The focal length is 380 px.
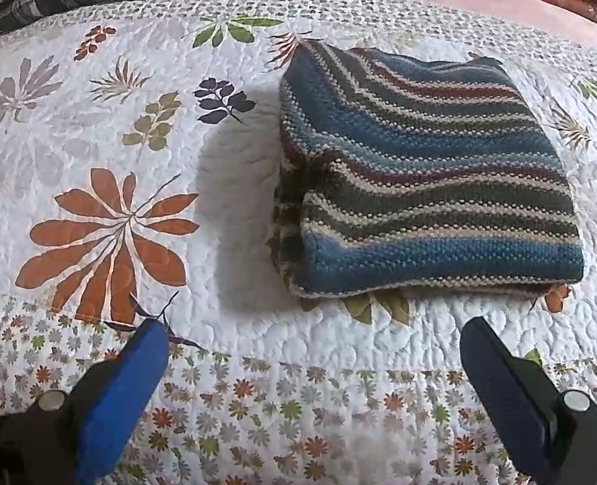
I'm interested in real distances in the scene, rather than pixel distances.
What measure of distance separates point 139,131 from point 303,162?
221 mm

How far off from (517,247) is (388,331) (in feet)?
0.36

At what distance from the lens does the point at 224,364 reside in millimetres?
247

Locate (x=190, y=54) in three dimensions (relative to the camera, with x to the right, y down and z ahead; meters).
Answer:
(-0.144, -0.243, 0.442)

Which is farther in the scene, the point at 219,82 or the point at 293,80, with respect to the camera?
the point at 219,82

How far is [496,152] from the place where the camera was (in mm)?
264

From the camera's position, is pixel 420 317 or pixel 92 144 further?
pixel 92 144

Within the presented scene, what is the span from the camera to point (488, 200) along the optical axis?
0.25m

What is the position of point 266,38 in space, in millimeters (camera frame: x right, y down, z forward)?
(-46, -275, 462)

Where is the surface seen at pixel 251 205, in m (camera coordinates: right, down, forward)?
(-0.038, -0.030, 0.311)

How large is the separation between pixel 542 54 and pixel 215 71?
54.5 cm

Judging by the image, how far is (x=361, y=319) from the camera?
266 mm

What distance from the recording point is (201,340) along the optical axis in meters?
0.26

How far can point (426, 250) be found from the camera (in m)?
0.24

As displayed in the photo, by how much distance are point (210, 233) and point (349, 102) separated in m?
0.15

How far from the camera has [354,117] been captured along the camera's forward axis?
0.26 meters

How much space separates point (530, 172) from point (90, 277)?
1.172 ft

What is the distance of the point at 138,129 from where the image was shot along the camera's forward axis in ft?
1.20

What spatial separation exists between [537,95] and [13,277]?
2.146 ft

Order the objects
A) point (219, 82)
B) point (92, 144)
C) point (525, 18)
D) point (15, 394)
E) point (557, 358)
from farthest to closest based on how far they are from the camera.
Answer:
point (525, 18)
point (219, 82)
point (92, 144)
point (557, 358)
point (15, 394)

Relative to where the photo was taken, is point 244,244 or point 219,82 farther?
point 219,82

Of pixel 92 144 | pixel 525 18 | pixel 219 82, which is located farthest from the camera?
pixel 525 18

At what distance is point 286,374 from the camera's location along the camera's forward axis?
24.5cm
